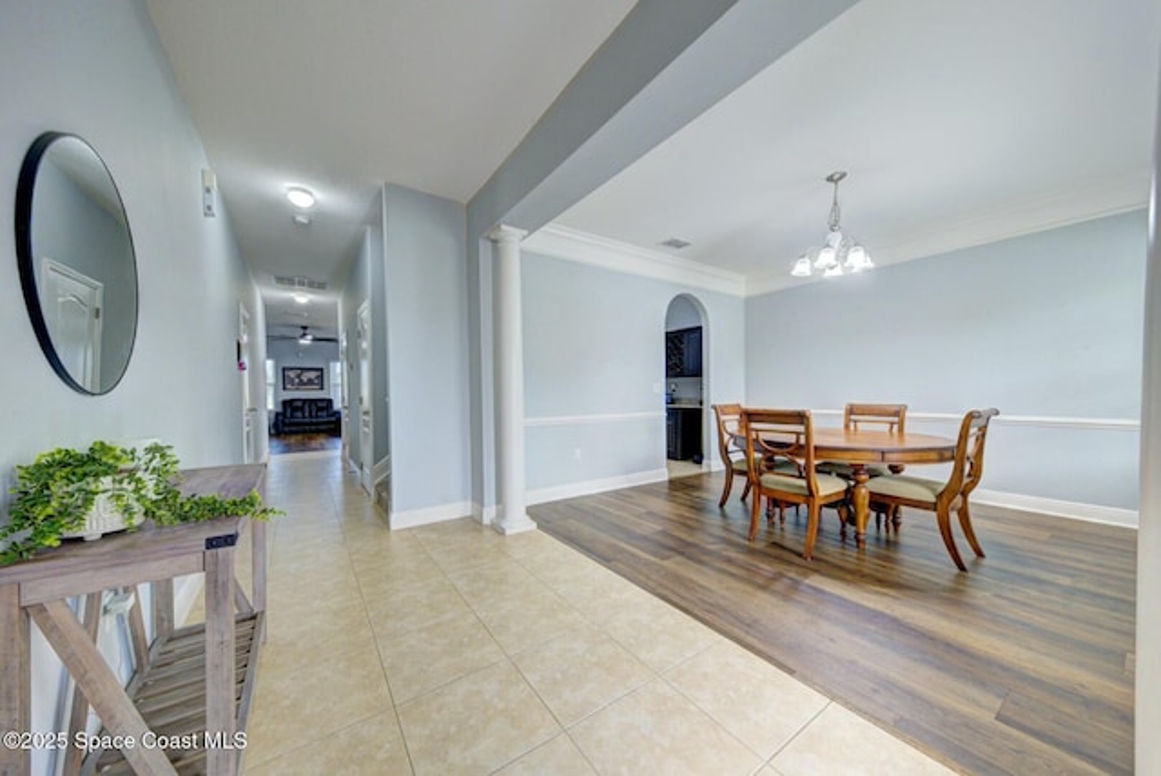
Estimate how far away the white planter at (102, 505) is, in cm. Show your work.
Opposite edges: (114, 477), (72, 539)
Actual size: about 16.9 cm
Size in pixels = sqrt((114 - 72)^2 + (539 - 477)^2) = 75 px
Focal length: about 400 px
Depth = focal length * actual size / size in pixels = 400 * 16.9 / 75 = 90.1 cm
